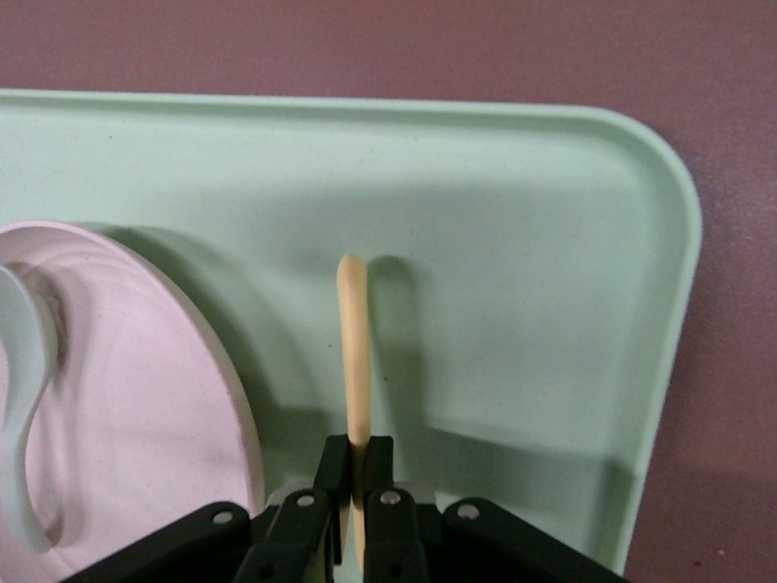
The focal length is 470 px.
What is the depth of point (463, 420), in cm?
15.9
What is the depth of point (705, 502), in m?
0.137
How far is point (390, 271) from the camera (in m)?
0.162
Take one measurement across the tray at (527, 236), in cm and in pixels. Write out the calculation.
Real span ≈ 15.1 cm
Opposite edges: (277, 485), (366, 101)
Span in the image = √((366 − 277)² + (485 − 101)²) = 394 px
